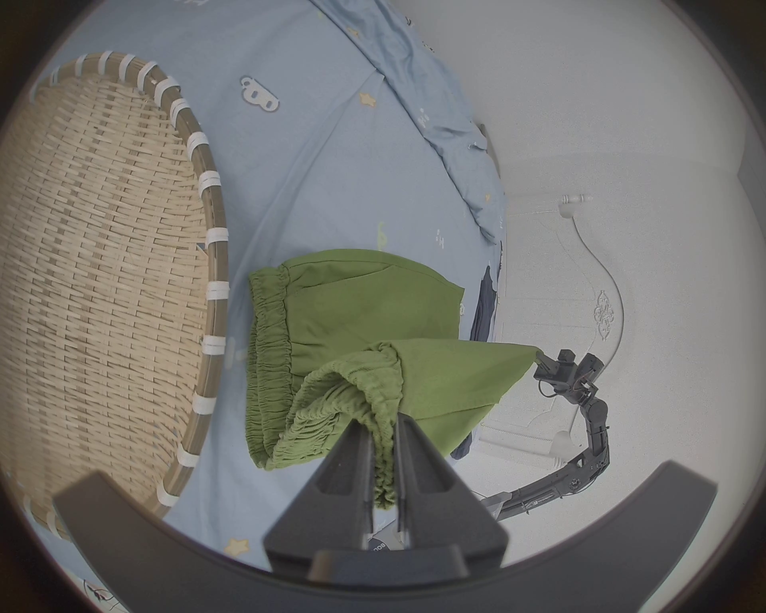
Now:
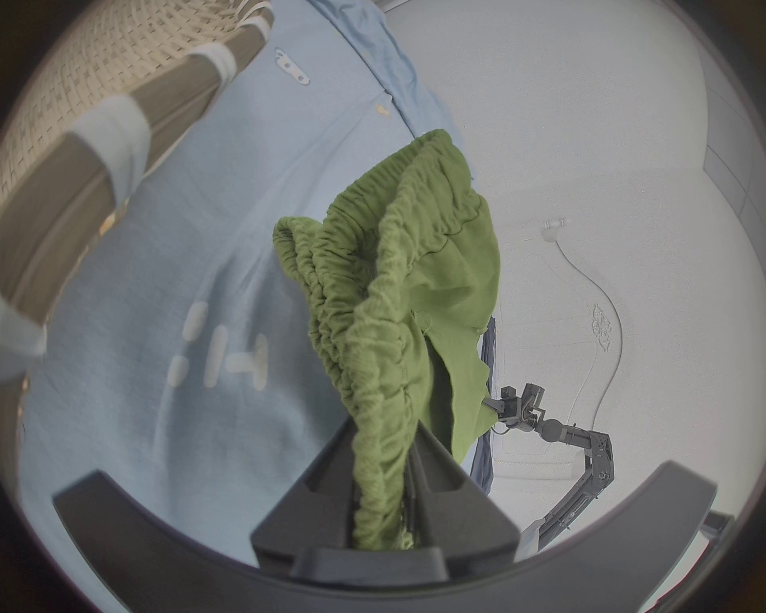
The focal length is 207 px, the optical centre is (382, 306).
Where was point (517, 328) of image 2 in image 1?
[519, 303]
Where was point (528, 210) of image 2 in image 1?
[548, 180]
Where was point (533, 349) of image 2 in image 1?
[532, 326]
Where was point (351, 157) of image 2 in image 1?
[323, 176]
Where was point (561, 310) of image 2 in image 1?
[566, 290]
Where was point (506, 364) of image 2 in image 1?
[505, 338]
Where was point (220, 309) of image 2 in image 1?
[231, 330]
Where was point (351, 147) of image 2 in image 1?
[323, 165]
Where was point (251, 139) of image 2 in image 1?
[230, 201]
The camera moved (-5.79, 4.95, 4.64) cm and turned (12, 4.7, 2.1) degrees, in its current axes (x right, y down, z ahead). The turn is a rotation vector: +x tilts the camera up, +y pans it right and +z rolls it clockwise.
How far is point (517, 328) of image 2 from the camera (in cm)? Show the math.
In image 1: (519, 303)
Lens distortion: too large to triangulate
Depth ≈ 95.0 cm
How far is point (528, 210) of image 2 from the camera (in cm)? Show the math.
In image 1: (548, 180)
Lens distortion: too large to triangulate
Depth ≈ 122.8 cm
